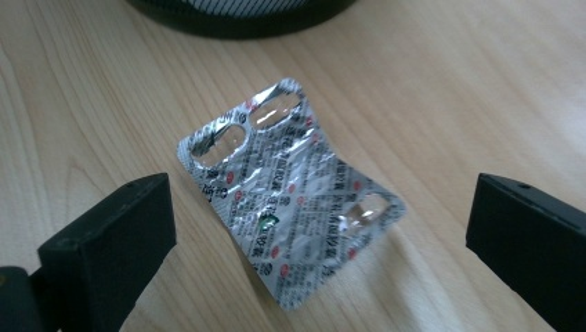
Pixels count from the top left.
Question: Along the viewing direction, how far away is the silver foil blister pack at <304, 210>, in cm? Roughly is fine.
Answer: 12 cm.

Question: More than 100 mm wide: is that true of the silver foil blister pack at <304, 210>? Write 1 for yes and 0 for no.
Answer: 0

